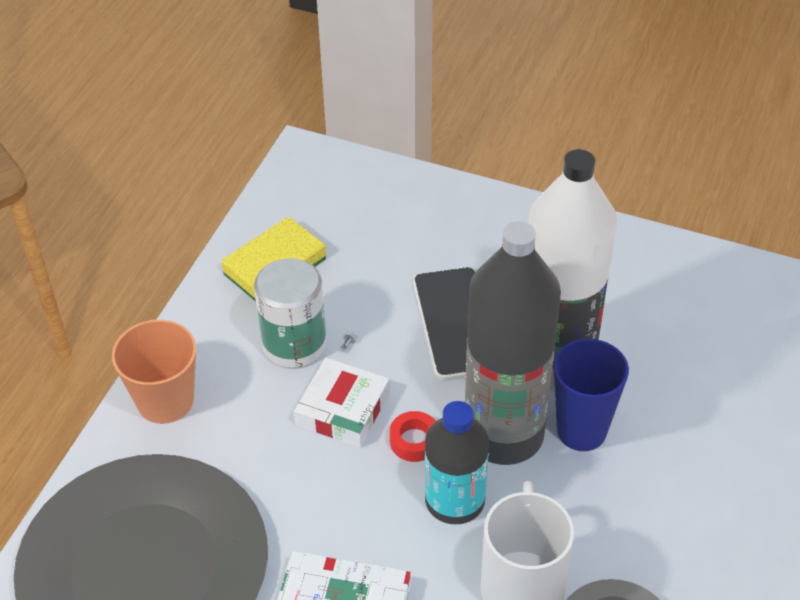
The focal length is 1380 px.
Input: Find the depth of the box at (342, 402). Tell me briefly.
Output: Approximately 150 centimetres.
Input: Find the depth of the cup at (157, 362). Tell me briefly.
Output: Approximately 153 centimetres.
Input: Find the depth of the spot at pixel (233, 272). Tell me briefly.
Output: Approximately 163 centimetres.
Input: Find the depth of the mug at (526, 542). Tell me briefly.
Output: Approximately 138 centimetres.
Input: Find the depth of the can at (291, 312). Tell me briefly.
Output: Approximately 149 centimetres.
